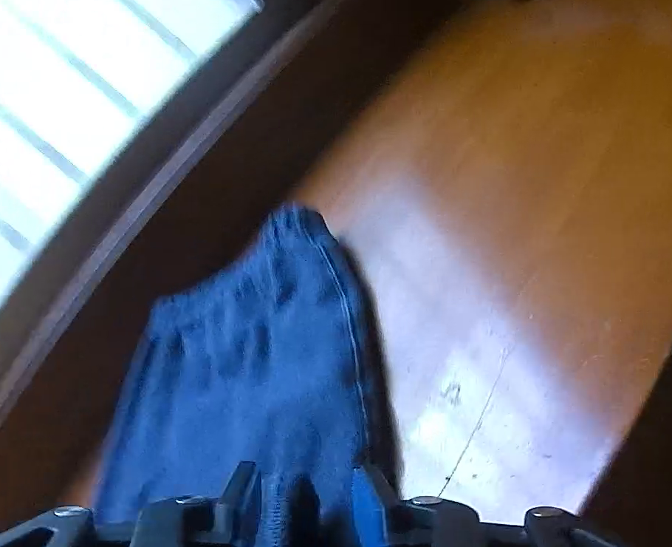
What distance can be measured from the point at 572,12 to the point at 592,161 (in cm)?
22.9

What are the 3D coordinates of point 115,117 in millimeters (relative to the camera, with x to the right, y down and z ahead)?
(-261, -196, 611)

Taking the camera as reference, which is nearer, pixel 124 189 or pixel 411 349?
pixel 411 349

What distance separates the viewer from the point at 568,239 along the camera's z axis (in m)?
0.22

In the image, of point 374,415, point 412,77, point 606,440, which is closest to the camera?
point 606,440

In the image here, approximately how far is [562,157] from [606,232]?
0.07 metres

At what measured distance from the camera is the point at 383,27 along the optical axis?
24.31 inches

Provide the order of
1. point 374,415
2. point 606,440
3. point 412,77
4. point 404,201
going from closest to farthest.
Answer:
1. point 606,440
2. point 374,415
3. point 404,201
4. point 412,77

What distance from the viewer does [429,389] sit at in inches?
8.29

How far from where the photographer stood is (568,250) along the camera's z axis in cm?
21.3

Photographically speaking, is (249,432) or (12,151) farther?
(12,151)

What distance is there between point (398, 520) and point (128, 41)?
26.60 inches

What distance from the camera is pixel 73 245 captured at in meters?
0.55

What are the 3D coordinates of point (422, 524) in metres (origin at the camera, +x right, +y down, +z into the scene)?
(0.016, 0.046, 0.094)

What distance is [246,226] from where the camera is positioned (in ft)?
1.72

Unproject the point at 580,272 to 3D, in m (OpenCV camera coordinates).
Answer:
(0.095, -0.003, 0.201)

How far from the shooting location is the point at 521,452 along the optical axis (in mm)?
162

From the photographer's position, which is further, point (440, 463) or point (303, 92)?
point (303, 92)

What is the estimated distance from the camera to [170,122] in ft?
2.01

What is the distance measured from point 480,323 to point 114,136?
54.1cm

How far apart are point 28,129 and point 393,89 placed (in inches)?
16.22

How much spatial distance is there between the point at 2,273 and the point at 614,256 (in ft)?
1.97

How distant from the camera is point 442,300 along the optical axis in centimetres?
24.6
